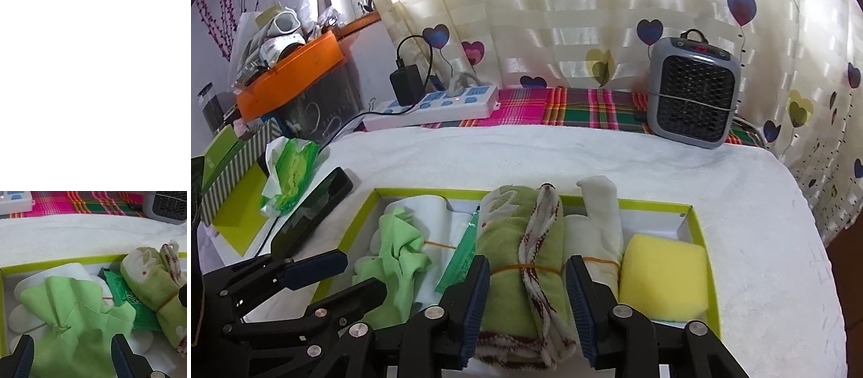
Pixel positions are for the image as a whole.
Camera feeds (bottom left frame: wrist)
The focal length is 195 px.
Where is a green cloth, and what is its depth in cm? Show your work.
Pixel: (72, 326)
Opposite edges: (39, 376), (102, 289)
Apparent size = √((102 − 39)² + (376 − 289)²) = 107 px
Physical size ≈ 8.1 cm
Depth = focal length × physical size ÷ apparent size = 195 × 8.1 ÷ 107 = 14.8 cm
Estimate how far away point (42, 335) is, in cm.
16.0
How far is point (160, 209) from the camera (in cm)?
34.5
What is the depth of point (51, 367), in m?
0.13
